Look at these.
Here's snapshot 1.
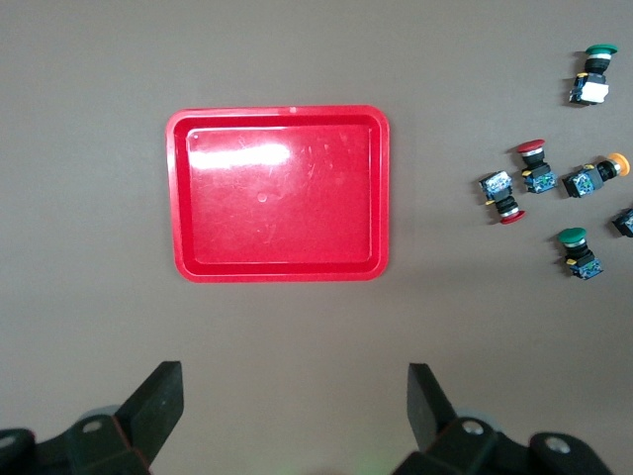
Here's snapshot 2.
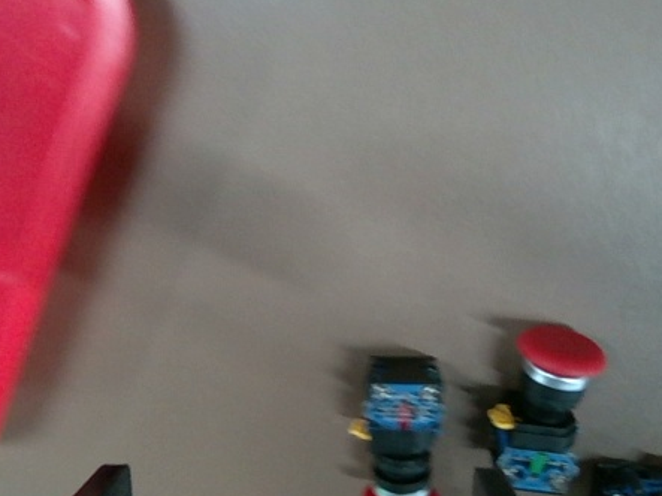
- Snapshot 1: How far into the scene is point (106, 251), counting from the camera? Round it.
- 62 cm.
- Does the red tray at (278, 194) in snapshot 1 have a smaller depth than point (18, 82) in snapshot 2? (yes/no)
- No.
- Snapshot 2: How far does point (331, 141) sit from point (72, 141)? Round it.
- 11 cm.
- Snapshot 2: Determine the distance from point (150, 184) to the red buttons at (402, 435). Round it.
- 16 cm.
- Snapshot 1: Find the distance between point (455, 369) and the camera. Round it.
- 66 cm.
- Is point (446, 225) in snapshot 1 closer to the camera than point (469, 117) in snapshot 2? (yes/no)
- No.
